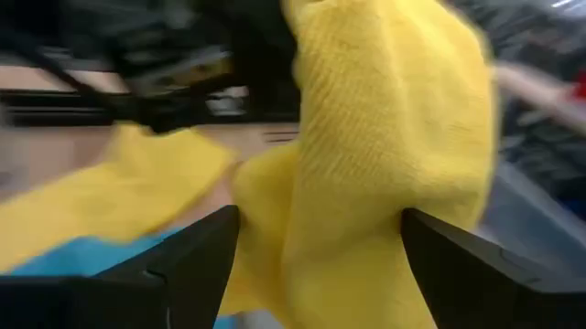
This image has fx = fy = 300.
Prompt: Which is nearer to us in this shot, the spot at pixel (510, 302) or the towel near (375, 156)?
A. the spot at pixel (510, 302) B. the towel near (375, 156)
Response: A.

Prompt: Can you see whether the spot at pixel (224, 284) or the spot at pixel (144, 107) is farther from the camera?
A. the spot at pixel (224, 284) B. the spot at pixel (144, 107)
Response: B.

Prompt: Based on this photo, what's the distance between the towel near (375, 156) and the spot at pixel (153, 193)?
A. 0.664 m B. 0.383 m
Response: B.

